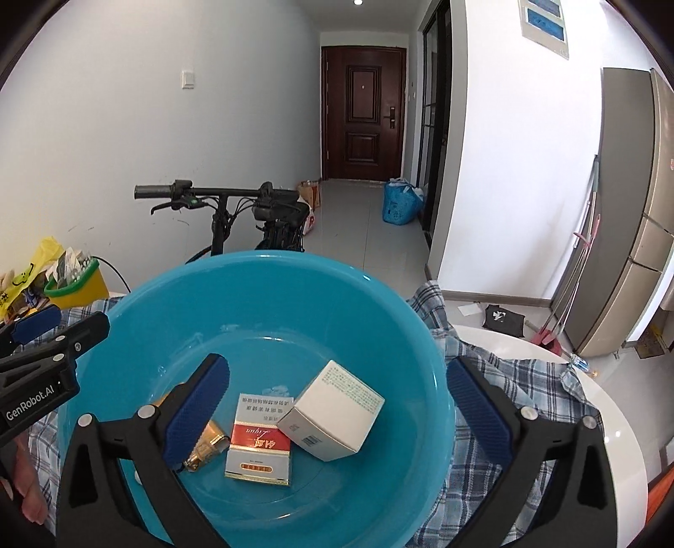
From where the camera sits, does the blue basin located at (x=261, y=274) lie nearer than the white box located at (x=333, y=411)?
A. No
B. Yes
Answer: A.
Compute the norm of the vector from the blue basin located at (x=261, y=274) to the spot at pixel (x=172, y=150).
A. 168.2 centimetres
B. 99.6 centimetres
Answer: B.
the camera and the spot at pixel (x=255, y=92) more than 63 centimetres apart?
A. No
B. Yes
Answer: B.
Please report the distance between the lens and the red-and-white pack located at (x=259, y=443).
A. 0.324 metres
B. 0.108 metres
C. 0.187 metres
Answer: C.
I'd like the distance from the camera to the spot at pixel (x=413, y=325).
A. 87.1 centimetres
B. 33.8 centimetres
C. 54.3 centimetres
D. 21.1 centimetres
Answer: D.
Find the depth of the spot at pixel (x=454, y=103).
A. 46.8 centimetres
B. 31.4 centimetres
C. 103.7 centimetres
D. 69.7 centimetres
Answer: C.
